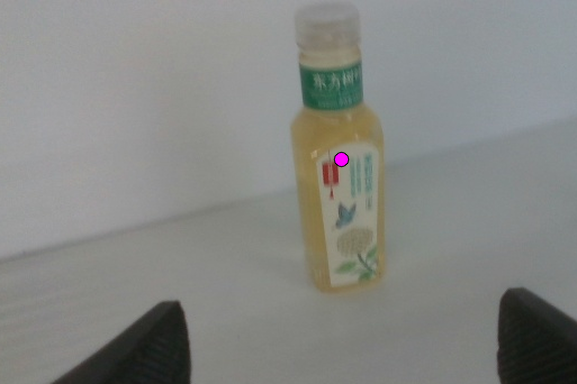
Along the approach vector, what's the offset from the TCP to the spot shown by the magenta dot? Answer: approx. 0.220 metres
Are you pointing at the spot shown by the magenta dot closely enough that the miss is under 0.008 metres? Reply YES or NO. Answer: NO
